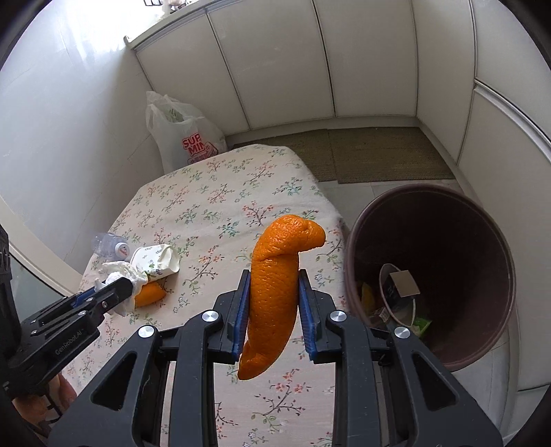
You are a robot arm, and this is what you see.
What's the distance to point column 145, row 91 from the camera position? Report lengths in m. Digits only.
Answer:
0.71
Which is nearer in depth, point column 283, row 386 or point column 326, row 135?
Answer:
point column 283, row 386
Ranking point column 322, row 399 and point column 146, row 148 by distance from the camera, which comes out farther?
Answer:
point column 146, row 148
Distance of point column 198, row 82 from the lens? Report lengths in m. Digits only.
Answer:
0.74
